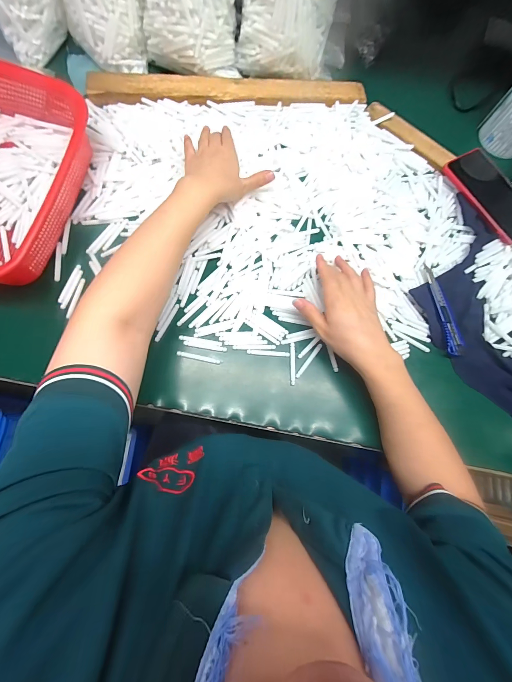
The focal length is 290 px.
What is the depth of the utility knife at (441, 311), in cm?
42.4
